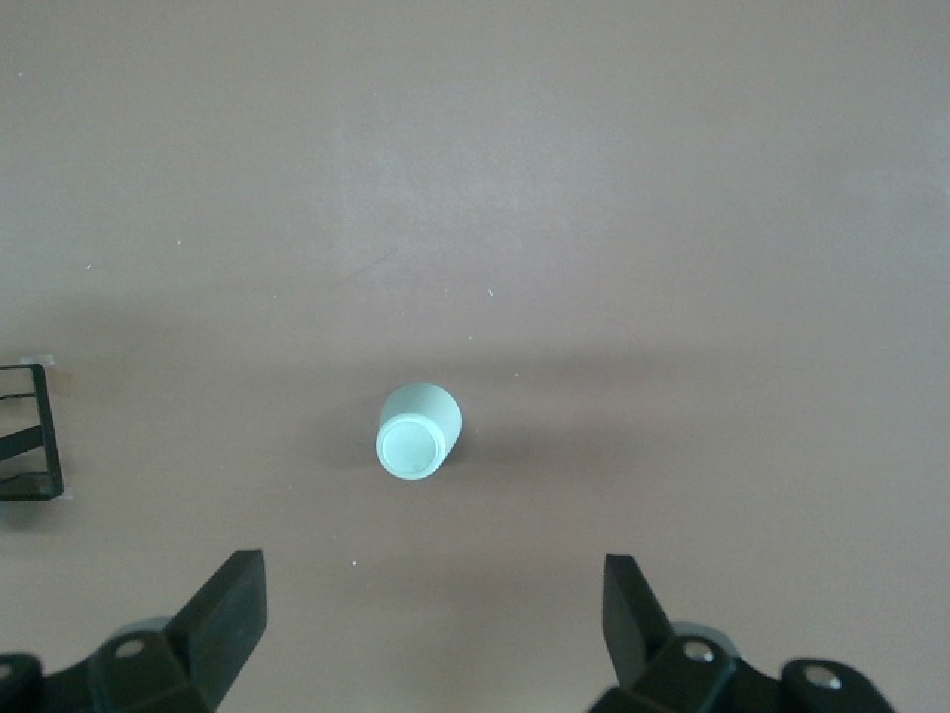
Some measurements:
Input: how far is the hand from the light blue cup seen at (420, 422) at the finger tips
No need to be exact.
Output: 12 in
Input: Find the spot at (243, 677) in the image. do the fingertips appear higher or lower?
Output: higher
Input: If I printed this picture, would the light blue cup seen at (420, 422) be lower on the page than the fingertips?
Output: no
